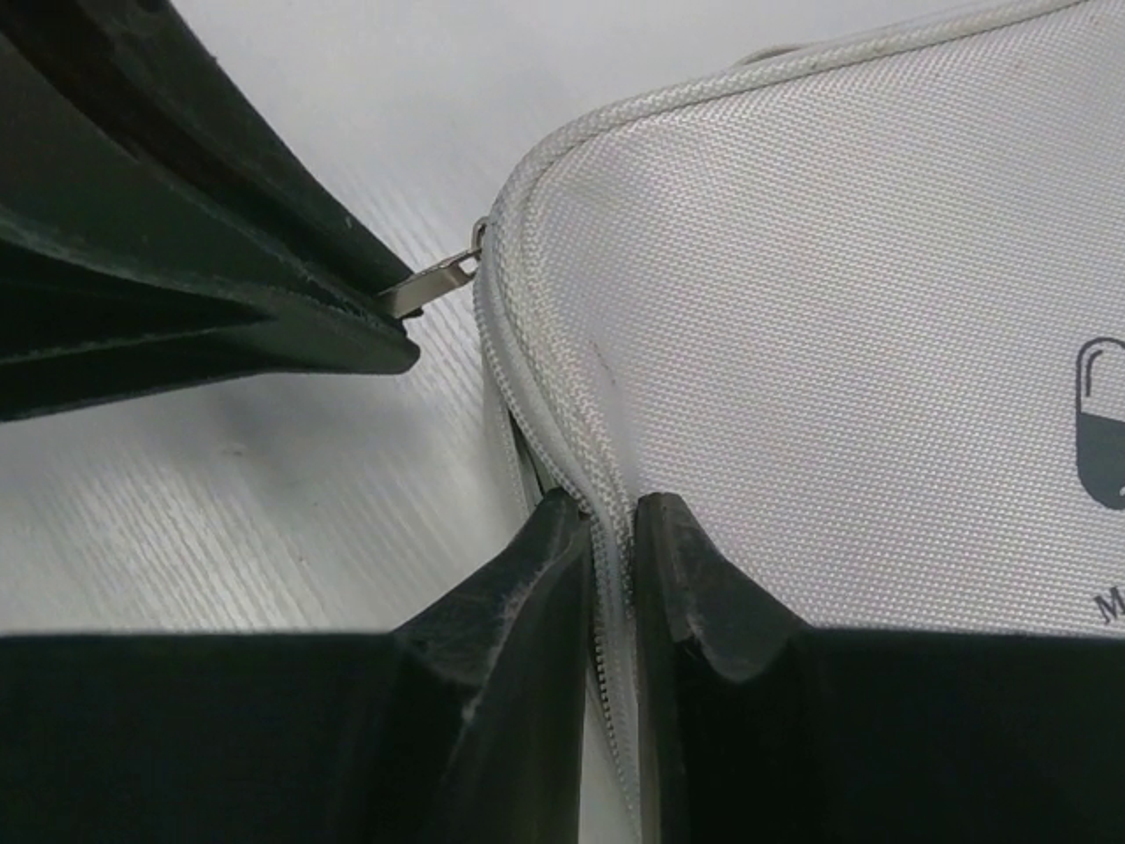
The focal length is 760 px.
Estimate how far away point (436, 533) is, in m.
0.220
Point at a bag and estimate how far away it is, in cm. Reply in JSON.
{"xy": [930, 294], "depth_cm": 15.7}
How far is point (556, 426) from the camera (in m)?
0.129
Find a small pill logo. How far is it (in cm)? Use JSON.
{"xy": [1111, 378], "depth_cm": 16.5}
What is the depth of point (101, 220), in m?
0.081
